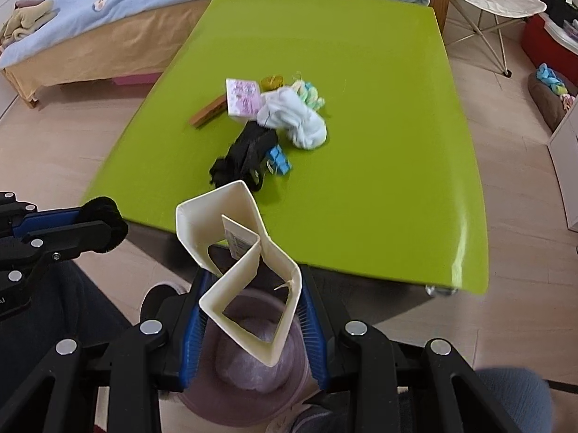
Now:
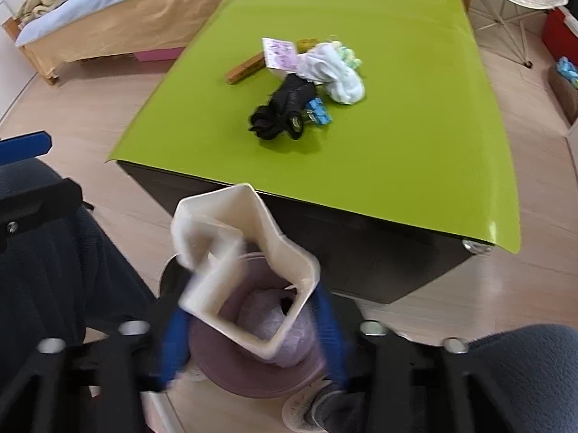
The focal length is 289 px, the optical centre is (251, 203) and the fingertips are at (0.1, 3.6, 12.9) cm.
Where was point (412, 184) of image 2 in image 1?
[374, 232]
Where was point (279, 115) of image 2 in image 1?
[236, 169]
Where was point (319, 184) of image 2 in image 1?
[280, 237]
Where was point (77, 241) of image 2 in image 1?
[59, 288]
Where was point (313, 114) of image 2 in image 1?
[272, 164]
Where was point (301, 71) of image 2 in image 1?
[262, 118]
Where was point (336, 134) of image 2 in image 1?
[298, 182]
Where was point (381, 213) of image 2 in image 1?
[342, 264]
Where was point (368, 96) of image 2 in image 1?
[332, 138]
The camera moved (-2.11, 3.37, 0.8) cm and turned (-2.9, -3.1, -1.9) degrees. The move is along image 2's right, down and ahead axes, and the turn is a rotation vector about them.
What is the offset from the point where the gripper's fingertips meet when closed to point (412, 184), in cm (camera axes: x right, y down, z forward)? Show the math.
In image 1: (374, 232)
Lens distortion: too large to triangulate
Estimated depth ≈ 22.2 cm
Right of the camera ≈ 14.0 cm
Down from the camera ≈ -1.6 cm
Offset = (right, down, depth) - fingertips = (14.0, -1.6, 22.2) - (0.1, 3.6, 12.9) = (13.9, -5.2, 9.3) cm
If I closed now, would that point be between the fingertips? no
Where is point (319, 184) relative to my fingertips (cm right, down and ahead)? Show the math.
In image 1: (280, 237)
Lens distortion: small
With the camera's turn undone = (280, 237) rotated by (2.9, 3.1, 1.9) degrees = (295, 224)
Disparity in y = 224 - 184 = 40 px
Pixels from centre = 224 - 203 = 21 px
Depth = (focal length * move down - pixels from centre * move ahead) / disparity = (289 * 3.37 - 21 * 0.8) / 40 = (973.93 - 16.8) / 40 = 957.13 / 40 = 23.9 cm
Right of the camera ≈ 5.8 cm
Down from the camera ≈ -1.5 cm
Offset = (right, down, depth) - fingertips = (5.8, -1.5, 23.9) - (0.1, 3.6, 12.9) = (5.7, -5.1, 11.0) cm
If I closed now, would that point be between the fingertips? no
